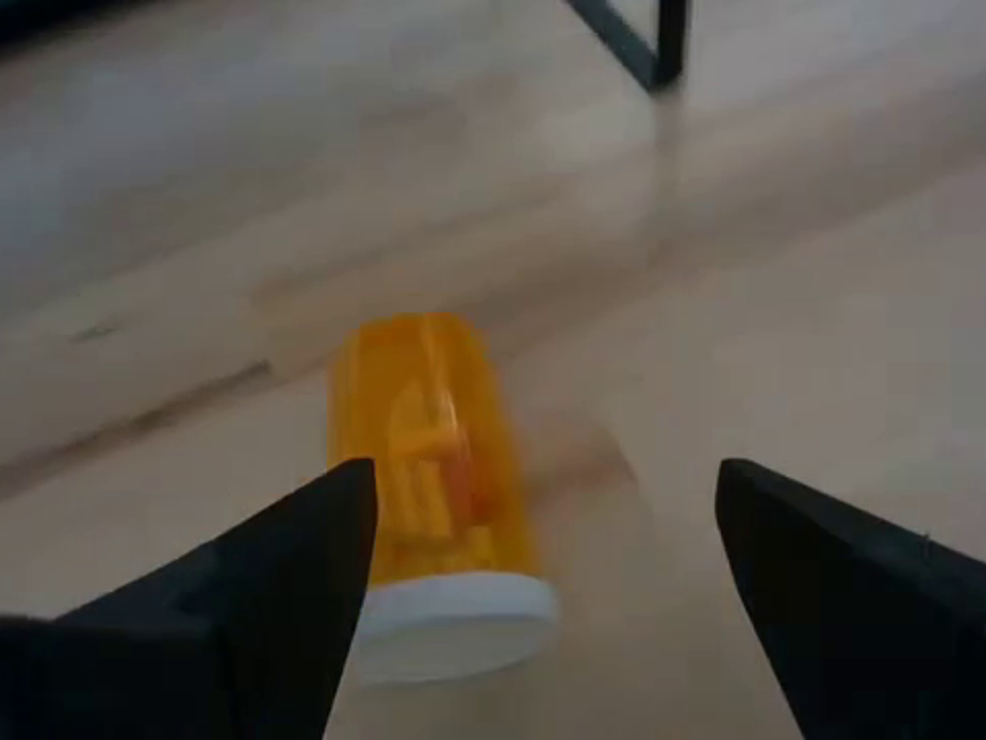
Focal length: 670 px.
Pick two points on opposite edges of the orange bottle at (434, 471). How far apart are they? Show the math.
True span ≈ 7.9 cm
Edges: (412, 312), (464, 677)
Span in pixels = √((464 − 412)² + (677 − 312)²) = 369 px
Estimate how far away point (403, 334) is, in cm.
14.8
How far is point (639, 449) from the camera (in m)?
0.156
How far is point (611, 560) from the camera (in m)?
0.145
